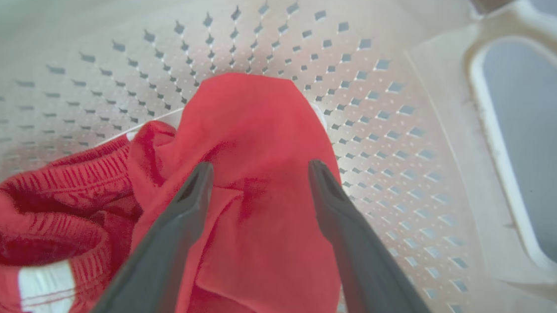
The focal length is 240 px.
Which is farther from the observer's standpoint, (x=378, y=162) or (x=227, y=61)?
(x=378, y=162)

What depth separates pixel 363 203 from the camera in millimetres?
211

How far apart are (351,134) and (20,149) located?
20.5 cm

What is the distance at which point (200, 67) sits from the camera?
13.3cm

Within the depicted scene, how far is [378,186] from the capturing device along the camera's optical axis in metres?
0.190

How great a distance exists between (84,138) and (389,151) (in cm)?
19.6

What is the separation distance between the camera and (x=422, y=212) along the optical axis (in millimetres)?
166

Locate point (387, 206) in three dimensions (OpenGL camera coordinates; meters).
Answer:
(0.083, -0.038, -0.191)

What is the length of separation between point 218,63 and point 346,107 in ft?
0.300

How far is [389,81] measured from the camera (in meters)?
0.137

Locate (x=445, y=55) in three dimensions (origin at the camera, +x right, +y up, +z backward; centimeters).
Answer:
(7.4, 4.5, -11.0)

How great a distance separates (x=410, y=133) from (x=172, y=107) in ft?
0.494

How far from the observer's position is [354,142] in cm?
18.8

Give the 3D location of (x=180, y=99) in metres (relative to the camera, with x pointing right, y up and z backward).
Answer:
(-0.063, 0.037, -0.155)

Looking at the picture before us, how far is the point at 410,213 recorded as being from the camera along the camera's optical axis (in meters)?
0.175

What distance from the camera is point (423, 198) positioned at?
16.1 centimetres

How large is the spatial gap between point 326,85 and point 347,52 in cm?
3.6

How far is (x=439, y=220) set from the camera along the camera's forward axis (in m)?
0.156
